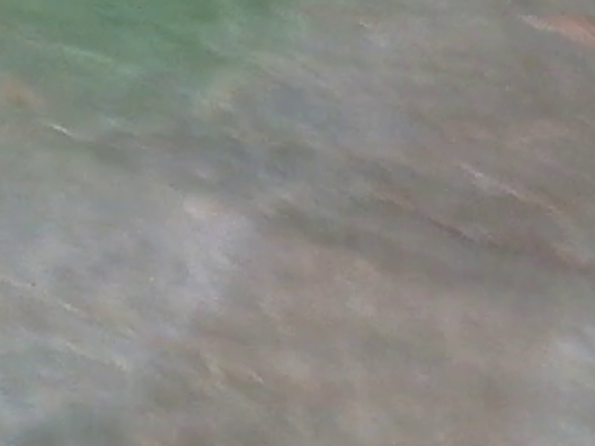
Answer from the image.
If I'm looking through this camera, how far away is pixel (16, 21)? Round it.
Pixel (16, 21) sits about 32 cm away.

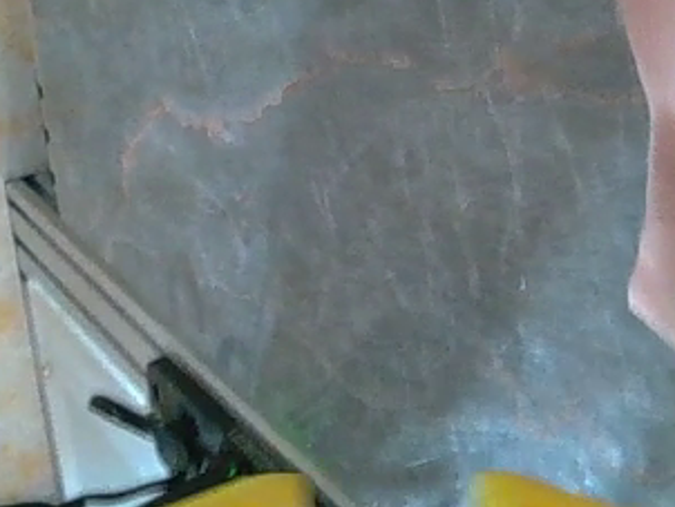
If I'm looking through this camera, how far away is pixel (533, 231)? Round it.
Pixel (533, 231) sits about 22 cm away.

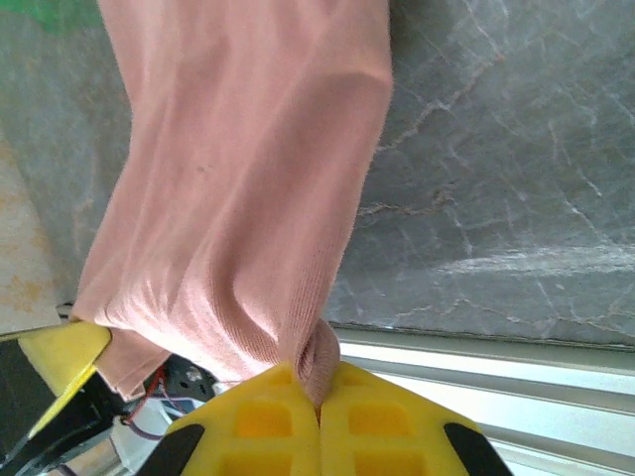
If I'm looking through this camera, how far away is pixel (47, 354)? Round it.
Pixel (47, 354) sits about 20 cm away.

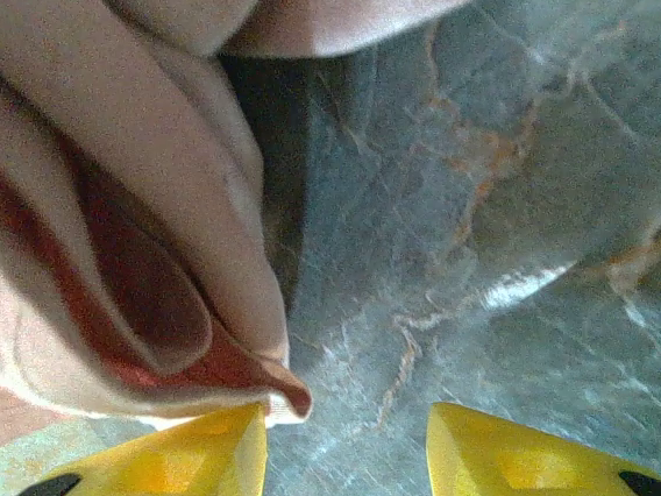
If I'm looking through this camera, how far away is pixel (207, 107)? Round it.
Pixel (207, 107) sits about 8 cm away.

